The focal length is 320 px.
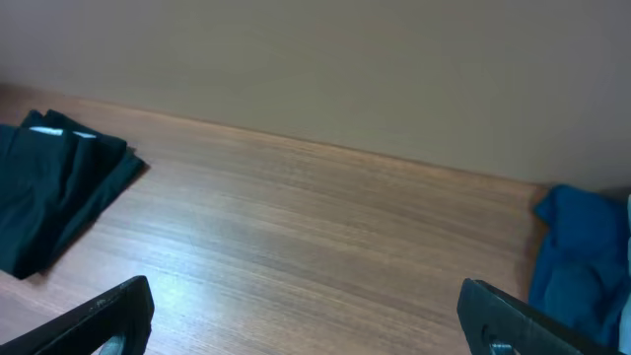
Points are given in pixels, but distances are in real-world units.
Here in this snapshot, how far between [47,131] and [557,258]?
81.3 centimetres

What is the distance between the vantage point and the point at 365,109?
46.1 cm

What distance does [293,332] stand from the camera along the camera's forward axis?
0.399 m

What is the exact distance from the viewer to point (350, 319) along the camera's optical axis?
1.314 feet

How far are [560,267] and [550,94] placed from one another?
20.3 cm

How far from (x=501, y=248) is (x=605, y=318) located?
4.77 inches

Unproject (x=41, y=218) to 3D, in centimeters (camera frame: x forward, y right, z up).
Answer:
(47.2, -40.4, -6.3)

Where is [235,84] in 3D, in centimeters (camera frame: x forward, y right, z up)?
(50.1, -12.1, 14.4)

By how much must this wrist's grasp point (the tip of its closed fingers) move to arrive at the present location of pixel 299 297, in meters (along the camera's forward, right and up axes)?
(0.327, -0.017, -0.125)

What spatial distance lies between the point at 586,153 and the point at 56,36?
826 mm

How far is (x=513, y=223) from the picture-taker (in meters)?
0.449

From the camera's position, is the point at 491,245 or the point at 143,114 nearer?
the point at 491,245

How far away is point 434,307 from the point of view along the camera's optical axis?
1.311 feet

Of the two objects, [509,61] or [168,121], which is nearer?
[509,61]

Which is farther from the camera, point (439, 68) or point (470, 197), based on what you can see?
point (470, 197)

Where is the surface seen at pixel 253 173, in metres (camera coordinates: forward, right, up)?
(0.538, -0.099, 0.005)

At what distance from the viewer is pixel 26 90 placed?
28.43 inches

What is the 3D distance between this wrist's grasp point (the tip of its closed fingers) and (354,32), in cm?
33.6

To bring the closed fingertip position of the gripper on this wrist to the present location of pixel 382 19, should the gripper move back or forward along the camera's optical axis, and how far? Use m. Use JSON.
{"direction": "forward", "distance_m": 0.244}

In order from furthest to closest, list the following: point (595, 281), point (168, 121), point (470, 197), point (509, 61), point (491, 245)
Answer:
point (168, 121)
point (470, 197)
point (491, 245)
point (595, 281)
point (509, 61)

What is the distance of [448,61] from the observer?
1.170ft

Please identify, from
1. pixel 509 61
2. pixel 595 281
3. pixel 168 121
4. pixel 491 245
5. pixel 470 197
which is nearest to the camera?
pixel 509 61

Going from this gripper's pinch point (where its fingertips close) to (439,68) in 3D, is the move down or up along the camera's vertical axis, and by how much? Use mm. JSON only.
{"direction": "up", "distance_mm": 159}

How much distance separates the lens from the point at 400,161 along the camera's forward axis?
0.524 m

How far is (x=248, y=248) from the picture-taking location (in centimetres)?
46.7

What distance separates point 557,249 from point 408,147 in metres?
0.232

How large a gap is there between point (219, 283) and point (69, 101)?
0.564 m
